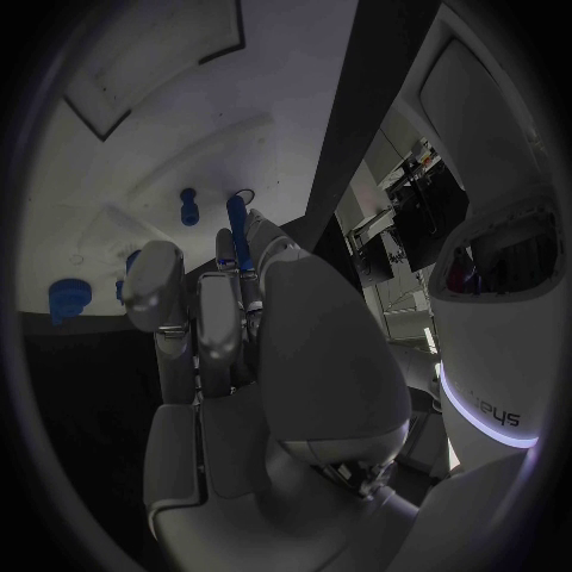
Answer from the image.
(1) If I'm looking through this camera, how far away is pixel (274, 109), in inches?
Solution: About 3.1 inches from the camera.
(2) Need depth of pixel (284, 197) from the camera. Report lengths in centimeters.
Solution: Looks like 17.8 centimeters.
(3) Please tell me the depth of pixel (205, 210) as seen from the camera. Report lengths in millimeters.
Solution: Roughly 129 millimeters from the viewpoint.
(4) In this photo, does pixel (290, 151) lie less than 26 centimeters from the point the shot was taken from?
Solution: yes
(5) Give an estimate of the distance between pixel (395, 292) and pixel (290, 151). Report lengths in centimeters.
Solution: I'd say 409.9 centimeters.
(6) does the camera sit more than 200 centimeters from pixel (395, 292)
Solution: yes
